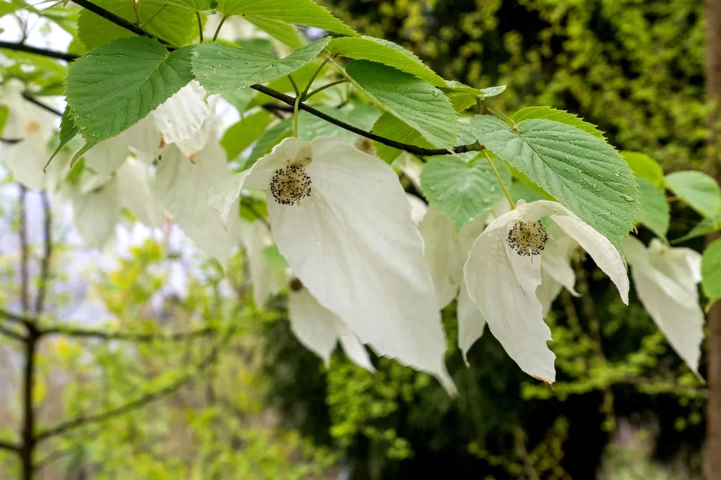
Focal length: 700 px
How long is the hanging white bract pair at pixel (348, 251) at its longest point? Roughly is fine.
Probably 15 cm.
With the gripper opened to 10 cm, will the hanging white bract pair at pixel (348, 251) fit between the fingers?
Yes.
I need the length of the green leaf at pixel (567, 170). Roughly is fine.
That's around 9 cm.
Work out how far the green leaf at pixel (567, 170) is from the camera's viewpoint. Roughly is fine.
Maybe 34 cm.
